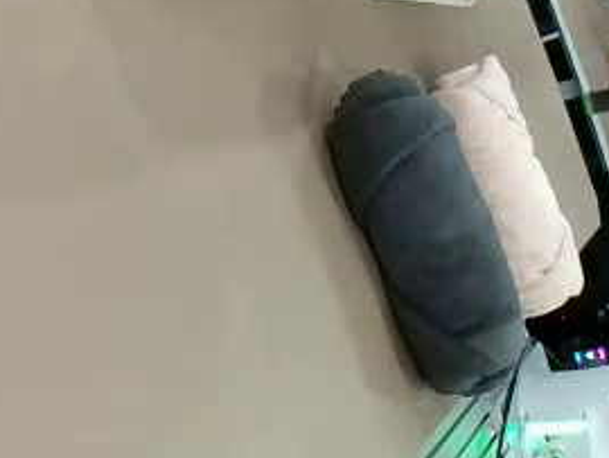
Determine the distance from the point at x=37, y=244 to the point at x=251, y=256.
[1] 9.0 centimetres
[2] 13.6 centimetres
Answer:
2
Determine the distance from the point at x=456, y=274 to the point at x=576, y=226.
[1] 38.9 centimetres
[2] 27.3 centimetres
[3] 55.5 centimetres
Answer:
3
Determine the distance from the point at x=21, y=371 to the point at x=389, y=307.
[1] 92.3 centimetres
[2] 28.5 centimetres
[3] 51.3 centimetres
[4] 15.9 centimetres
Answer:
2
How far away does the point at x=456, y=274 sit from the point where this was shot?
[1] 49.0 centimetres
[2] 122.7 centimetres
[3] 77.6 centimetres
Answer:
1
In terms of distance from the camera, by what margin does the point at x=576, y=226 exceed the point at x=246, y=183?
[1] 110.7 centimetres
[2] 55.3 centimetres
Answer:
2
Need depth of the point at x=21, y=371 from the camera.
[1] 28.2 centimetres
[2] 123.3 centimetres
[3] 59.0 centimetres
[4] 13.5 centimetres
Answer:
1
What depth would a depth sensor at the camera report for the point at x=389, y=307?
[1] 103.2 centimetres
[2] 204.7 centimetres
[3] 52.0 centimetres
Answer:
3
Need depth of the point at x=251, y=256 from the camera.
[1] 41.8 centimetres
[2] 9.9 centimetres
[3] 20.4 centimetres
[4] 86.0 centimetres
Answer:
1
